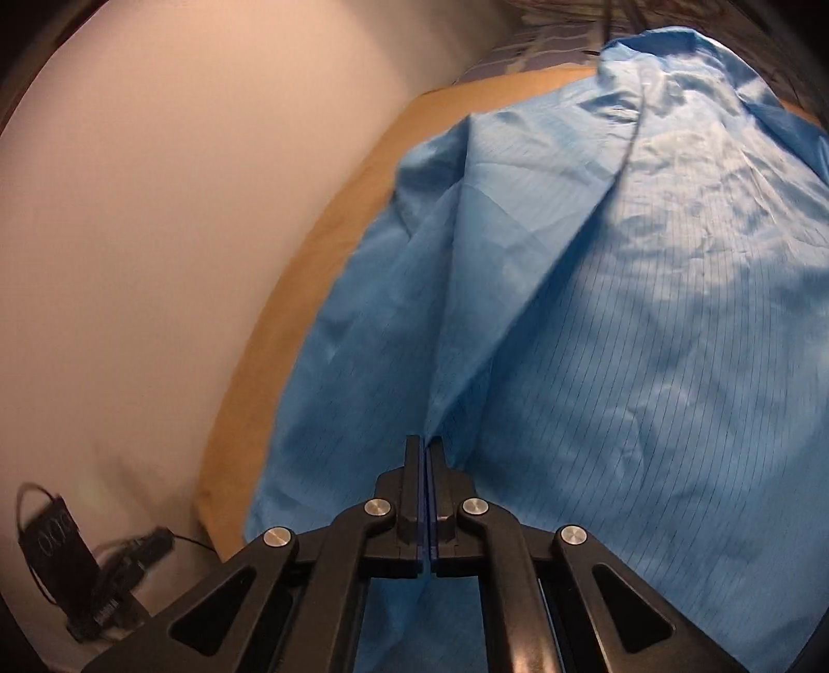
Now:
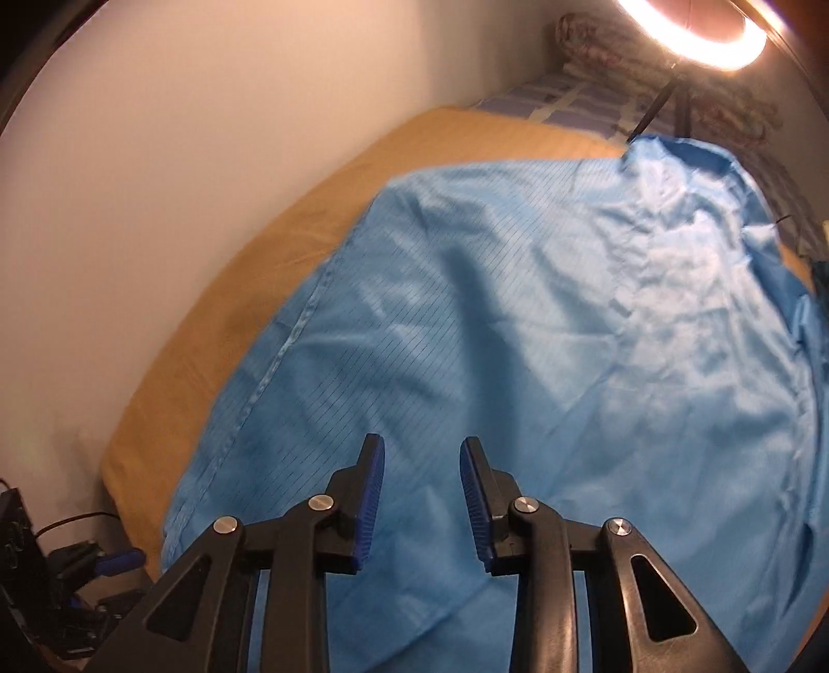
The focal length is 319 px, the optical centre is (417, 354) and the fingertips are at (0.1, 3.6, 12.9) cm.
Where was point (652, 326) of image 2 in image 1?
[678, 205]
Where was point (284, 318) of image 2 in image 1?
[325, 313]
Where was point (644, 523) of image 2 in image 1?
[732, 419]
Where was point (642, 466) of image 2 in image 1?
[712, 350]
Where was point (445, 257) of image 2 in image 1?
[456, 205]
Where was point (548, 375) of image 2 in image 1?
[586, 280]
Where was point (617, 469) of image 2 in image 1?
[685, 360]
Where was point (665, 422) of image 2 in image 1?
[723, 295]
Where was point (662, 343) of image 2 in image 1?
[694, 217]
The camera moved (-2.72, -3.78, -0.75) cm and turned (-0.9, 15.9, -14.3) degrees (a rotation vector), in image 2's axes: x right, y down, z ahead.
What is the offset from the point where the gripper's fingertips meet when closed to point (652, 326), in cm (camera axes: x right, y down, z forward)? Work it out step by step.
Same point in image 1: (678, 205)
Lens distortion: too large to triangulate
Estimated depth: about 17.7 cm
Right of the camera: about 16.4 cm
Down from the camera: about -1.9 cm
From the fingertips = (right, down, depth) - fingertips = (16.4, -1.9, 17.7) - (0.1, 3.6, 12.9) = (16.3, -5.5, 4.8) cm
Between the fingers? no
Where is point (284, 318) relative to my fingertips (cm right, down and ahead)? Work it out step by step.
Same point in image 1: (325, 313)
Lens distortion: small
Corrected for the turn = (325, 313) rotated by (0.9, -15.9, 14.3) degrees = (235, 266)
Parallax in y = 266 - 318 = -52 px
Pixels from centre = 266 - 354 = -88 px
Depth = (focal length * move down - pixels from centre * move ahead) / parallax = (319 * (-3.78) - (-88) * (-0.75)) / (-52) = (-1205.82 - 66) / (-52) = -1271.82 / (-52) = 24.5 cm
Right of the camera: about -11.0 cm
Down from the camera: about -3.0 cm
From the fingertips = (right, down, depth) - fingertips = (-11.0, -3.0, 24.5) - (0.1, 3.6, 12.9) = (-11.1, -6.6, 11.6) cm
Between the fingers? no
